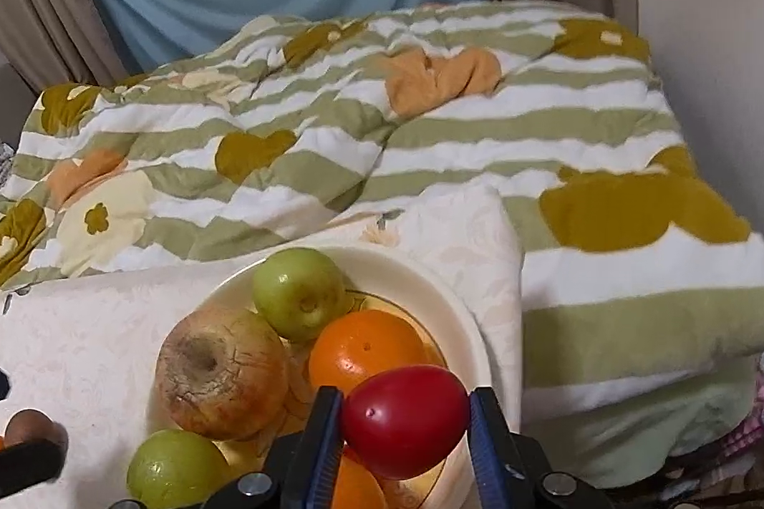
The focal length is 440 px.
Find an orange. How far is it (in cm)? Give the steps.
Position in the image: (367, 343)
Endpoints: (309, 369), (413, 328)
Size in the image = sqrt((413 - 309)**2 + (369 - 328)**2) = 112 px
Real size ~ 5.4 cm
Depth = focal length * real size / size in the image = 440 * 5.4 / 112 = 21.2 cm
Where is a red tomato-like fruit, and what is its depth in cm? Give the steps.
Position in the image: (403, 420)
Endpoints: (356, 452), (460, 383)
Size in the image = sqrt((460 - 356)**2 + (452 - 383)**2) = 125 px
Real size ~ 3.3 cm
Depth = focal length * real size / size in the image = 440 * 3.3 / 125 = 11.6 cm
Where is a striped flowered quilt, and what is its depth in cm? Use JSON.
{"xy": [228, 152], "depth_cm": 68.3}
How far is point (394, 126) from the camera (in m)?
0.696
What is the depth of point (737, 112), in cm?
56.4
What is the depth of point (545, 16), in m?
0.822
